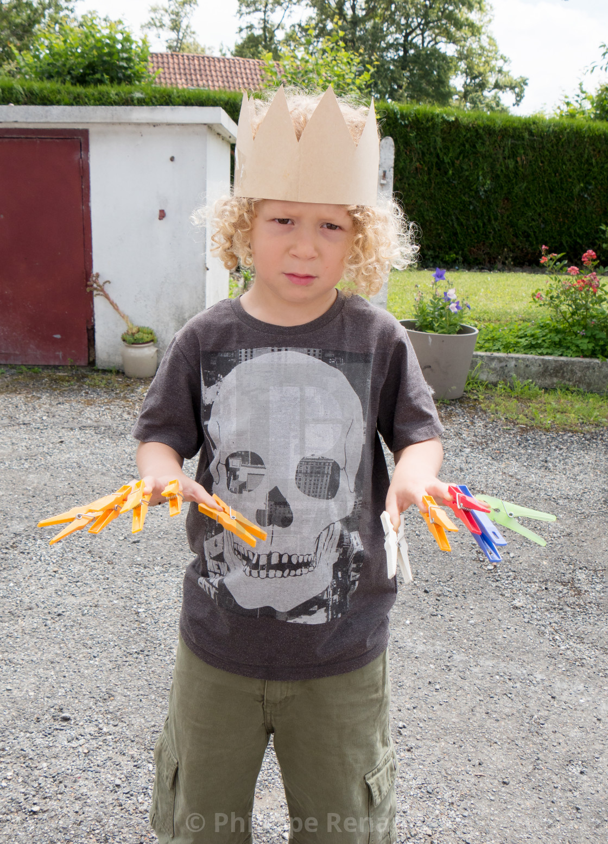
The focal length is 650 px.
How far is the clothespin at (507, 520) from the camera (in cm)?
96.0
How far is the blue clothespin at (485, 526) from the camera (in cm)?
93.7
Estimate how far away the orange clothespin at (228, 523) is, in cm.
102.6
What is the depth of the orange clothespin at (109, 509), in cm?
95.3
